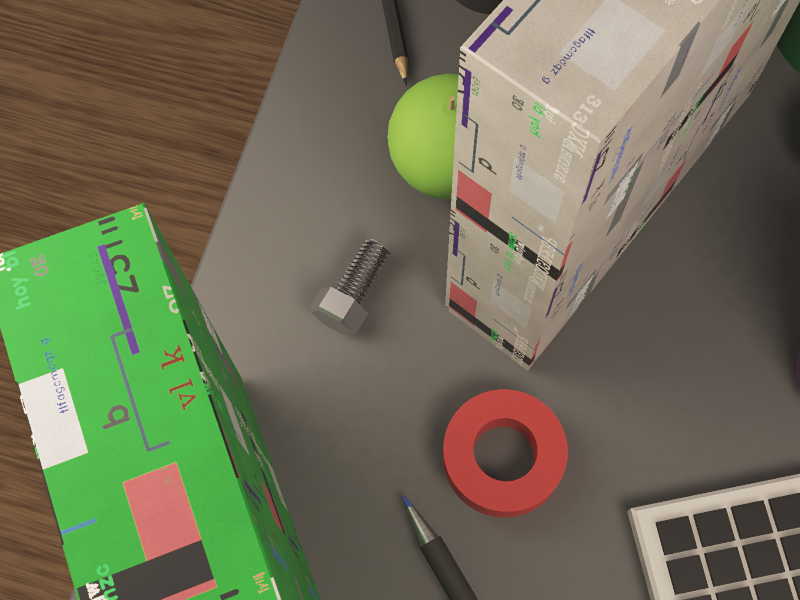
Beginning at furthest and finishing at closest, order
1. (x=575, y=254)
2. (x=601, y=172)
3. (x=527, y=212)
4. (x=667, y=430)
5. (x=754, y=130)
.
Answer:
1. (x=754, y=130)
2. (x=667, y=430)
3. (x=575, y=254)
4. (x=527, y=212)
5. (x=601, y=172)

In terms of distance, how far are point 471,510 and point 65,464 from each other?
265 millimetres

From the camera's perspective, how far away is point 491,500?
557mm

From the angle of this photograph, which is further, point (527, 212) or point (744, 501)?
point (744, 501)

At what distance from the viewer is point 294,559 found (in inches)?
18.72

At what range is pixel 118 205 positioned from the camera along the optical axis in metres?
1.41

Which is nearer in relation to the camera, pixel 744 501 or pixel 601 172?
pixel 601 172

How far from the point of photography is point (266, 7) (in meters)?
1.50

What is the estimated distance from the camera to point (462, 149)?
43.0 centimetres

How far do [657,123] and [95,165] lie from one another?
43.84 inches

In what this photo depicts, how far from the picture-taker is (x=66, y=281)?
0.38 meters

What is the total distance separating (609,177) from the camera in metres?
0.41

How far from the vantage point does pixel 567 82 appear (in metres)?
0.36

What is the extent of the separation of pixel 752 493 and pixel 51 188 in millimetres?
1077

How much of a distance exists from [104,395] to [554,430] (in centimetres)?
26.9

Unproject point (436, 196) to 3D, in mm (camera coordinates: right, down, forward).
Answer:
(19, -55, 607)

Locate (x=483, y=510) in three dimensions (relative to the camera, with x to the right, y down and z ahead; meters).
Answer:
(0.041, 0.104, 0.565)
